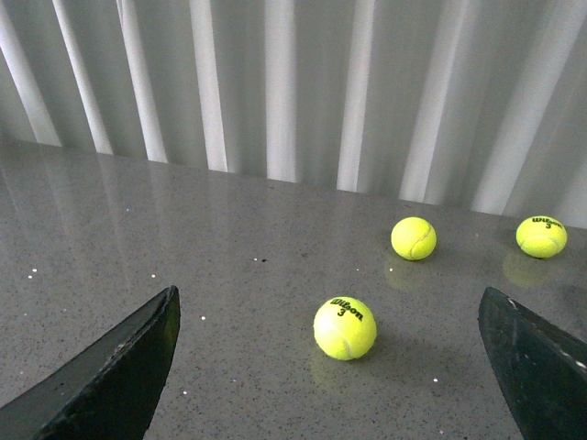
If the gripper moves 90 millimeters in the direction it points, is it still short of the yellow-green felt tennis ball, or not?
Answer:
yes
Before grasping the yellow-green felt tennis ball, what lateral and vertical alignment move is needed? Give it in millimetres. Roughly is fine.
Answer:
right: 44 millimeters, down: 210 millimeters
